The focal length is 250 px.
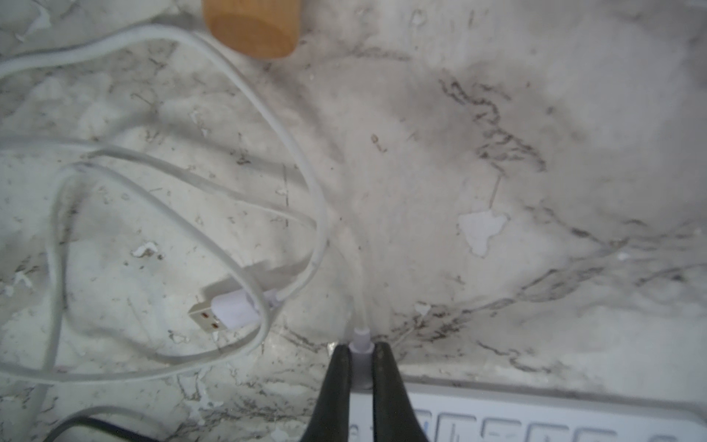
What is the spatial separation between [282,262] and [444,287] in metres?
0.061

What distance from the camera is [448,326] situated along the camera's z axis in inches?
3.66

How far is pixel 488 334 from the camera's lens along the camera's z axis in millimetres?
93

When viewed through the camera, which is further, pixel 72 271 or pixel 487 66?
pixel 72 271

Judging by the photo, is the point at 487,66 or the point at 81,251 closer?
the point at 487,66

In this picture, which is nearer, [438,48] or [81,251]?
[438,48]

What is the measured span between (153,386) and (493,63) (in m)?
0.177

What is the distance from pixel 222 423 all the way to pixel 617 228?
0.171 meters

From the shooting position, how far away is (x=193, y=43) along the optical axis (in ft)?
0.264

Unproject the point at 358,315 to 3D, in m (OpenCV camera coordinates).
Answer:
(0.001, 0.034, 0.095)

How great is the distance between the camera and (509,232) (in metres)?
0.085

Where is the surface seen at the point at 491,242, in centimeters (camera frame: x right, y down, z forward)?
(4.7, 0.7, 8.6)

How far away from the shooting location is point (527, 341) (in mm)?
92

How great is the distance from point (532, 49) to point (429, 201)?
0.051 meters

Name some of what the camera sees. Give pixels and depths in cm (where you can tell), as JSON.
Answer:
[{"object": "white plug", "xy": [361, 339], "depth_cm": 9.4}, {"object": "white cable", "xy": [313, 181]}]

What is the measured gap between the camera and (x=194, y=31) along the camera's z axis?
0.262 ft

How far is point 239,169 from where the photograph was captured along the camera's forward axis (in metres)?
0.087

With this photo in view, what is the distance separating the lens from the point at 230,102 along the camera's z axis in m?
0.083
